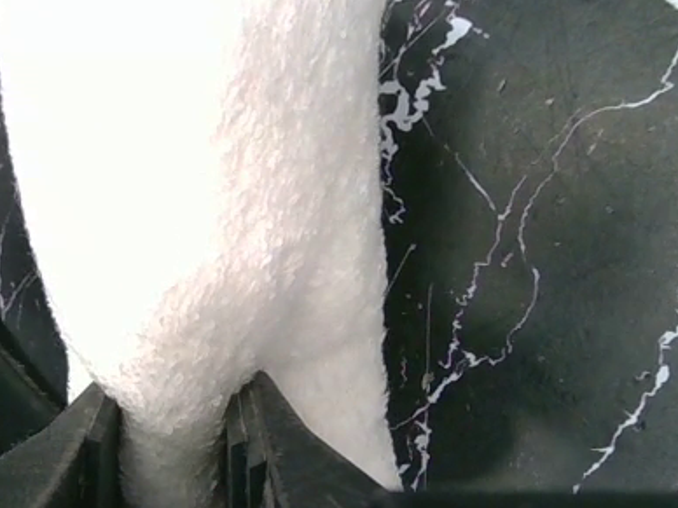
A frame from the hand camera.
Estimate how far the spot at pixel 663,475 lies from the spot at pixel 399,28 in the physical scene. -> 13.6 cm.
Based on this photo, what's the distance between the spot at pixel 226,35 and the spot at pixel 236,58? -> 0.3 cm.
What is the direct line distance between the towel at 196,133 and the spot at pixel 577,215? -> 12.8 cm.
